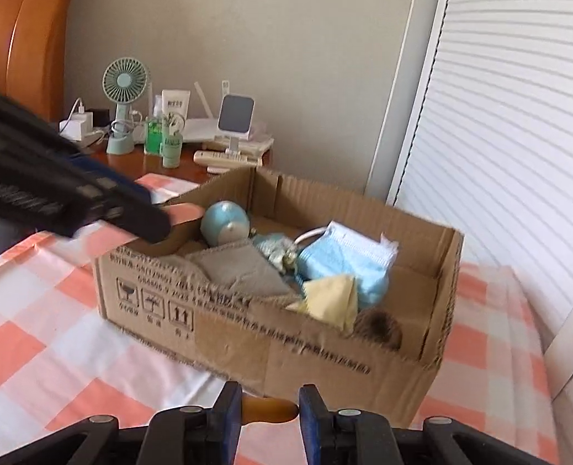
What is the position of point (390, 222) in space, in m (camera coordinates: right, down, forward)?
(0.113, -0.013, 0.443)

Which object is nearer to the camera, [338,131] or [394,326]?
[394,326]

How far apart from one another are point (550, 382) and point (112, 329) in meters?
0.44

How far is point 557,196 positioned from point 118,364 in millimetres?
528

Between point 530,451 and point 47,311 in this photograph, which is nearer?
point 530,451

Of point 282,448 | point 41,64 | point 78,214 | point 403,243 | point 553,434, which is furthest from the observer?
point 41,64

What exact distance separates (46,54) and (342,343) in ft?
2.89

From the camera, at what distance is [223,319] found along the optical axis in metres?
0.25

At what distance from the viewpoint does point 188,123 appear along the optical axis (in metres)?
0.95

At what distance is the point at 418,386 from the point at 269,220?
1.034 ft

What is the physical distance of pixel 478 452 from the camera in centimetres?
7.1

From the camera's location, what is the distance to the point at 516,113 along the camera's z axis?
0.56m

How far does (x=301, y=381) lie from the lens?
0.25 m

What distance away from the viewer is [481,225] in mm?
636

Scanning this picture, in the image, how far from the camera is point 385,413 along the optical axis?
227 millimetres

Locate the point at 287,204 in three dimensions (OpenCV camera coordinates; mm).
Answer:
(1, -33, 486)

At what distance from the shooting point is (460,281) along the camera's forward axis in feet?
1.50

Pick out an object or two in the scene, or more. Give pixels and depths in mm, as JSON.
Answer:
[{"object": "fan", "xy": [125, 85], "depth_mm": 797}, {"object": "box", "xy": [313, 361], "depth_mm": 235}, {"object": "wooden headboard", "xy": [26, 19], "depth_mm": 702}, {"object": "orange-and-white checked cloth", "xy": [9, 350], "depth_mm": 262}]
